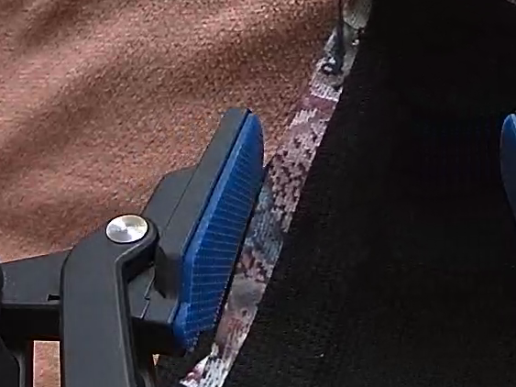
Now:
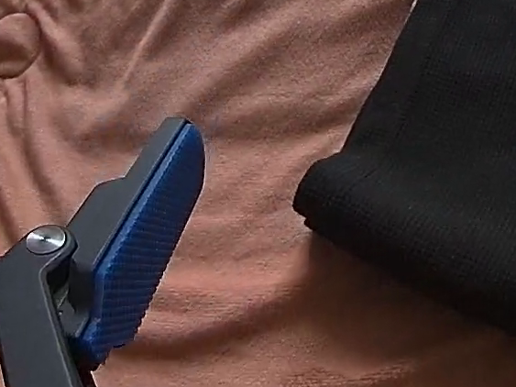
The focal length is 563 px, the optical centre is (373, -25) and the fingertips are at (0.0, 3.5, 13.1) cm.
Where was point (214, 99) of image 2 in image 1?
[6, 168]
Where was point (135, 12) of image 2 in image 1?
out of view
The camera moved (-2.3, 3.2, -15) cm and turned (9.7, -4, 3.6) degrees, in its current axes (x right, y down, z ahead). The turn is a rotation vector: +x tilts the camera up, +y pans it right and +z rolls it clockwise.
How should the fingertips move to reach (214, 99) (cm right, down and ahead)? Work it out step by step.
Match in image 1: (6, 168)
Lens distortion: too large to triangulate
Estimated depth ≈ 30.2 cm
Right of the camera ≈ -8.9 cm
Down from the camera ≈ 7.0 cm
Offset = (right, down, depth) - fingertips = (-8.9, 7.0, 30.2) - (0.0, 3.5, 13.1) = (-8.9, 3.5, 17.1) cm
Between the fingers? no
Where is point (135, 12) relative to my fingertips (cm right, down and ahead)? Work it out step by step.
Match in image 1: out of view, so can't triangulate
Estimated depth ≈ 34.2 cm
Right of the camera ≈ -15.4 cm
Down from the camera ≈ 2.4 cm
Offset = (right, down, depth) - fingertips = (-15.4, 2.4, 34.2) - (0.0, 3.5, 13.1) = (-15.4, -1.1, 21.1) cm
Between the fingers? no
